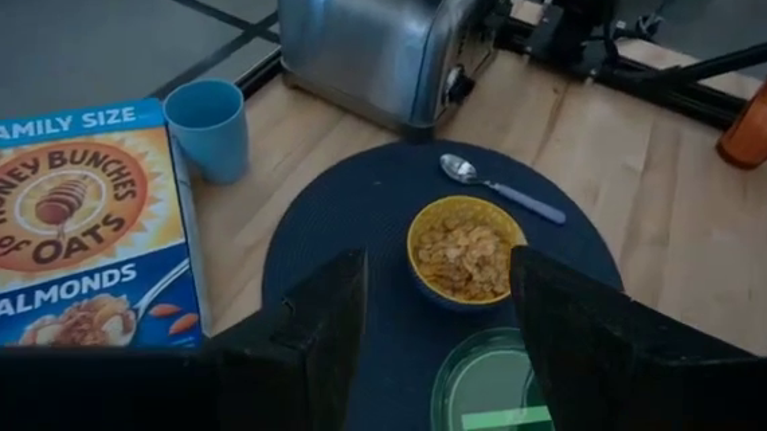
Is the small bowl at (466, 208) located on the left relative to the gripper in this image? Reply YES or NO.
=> NO
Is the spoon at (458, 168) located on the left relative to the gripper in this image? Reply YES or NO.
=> NO
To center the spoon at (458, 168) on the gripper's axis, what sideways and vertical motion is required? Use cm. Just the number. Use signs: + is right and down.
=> 5.4, 10.2
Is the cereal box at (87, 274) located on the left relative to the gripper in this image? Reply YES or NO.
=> YES
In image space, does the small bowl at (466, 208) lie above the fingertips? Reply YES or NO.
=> YES
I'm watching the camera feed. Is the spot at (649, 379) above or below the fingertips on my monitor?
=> below
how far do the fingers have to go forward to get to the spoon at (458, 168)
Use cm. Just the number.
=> 42.8
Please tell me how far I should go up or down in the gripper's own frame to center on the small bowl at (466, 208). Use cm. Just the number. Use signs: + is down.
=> 11.9
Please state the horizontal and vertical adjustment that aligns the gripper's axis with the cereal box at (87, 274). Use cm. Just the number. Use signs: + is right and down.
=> -28.6, 13.8
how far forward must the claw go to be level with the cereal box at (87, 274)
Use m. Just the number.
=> 0.228
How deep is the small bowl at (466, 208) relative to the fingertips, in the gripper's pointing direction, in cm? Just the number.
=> 33.7
